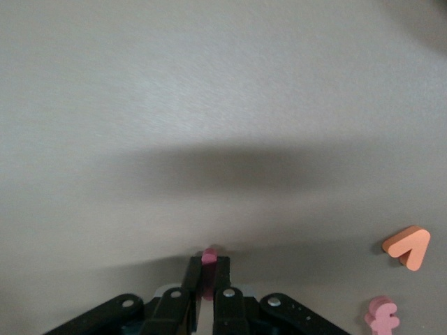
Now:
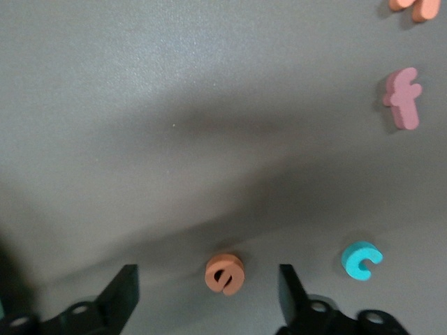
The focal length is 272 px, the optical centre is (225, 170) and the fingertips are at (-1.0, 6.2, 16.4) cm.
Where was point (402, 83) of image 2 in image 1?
[383, 313]
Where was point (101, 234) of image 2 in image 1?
out of view
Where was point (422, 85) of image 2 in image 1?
[400, 319]
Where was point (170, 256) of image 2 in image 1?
out of view
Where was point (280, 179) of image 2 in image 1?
out of view
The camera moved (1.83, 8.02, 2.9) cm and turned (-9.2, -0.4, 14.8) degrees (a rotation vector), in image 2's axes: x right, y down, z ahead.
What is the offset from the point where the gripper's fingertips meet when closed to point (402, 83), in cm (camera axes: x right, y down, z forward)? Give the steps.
Same point in image 1: (383, 313)
Lens distortion: small
Without the rotation = (383, 313) rotated by (9.2, 0.4, -14.8) degrees = (401, 220)
Shift in y = 220 - 83 = 137 px
Pixels from centre = 220 - 170 = 50 px
Depth = (focal length * move down - pixels from centre * move ahead) / shift = (272 * 8.02 - 50 * 2.9) / 137 = (2181.44 - 145) / 137 = 2036.44 / 137 = 14.9 cm
Right of the camera = (x - centre x) * depth / focal length = (402 - 225) * 14.9 / 272 = 9.7 cm
Down from the camera = (y - centre y) * depth / focal length = (83 - 170) * 14.9 / 272 = -4.8 cm
Offset = (right, down, depth) - fingertips = (9.7, -4.8, 14.9) - (-1.0, 6.2, 16.4) = (10.7, -11.0, -1.5) cm
Between the fingers? no
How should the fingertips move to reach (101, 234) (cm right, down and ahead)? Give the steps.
Same point in image 1: out of view, so can't triangulate
Depth by eye: about 16.8 cm
Right of the camera = (x - centre x) * depth / focal length = (101 - 225) * 16.8 / 272 = -7.7 cm
Down from the camera = (y - centre y) * depth / focal length = (234 - 170) * 16.8 / 272 = 4.0 cm
Offset = (right, down, depth) - fingertips = (-7.7, 4.0, 16.8) - (-1.0, 6.2, 16.4) = (-6.7, -2.2, 0.4) cm
Between the fingers? no
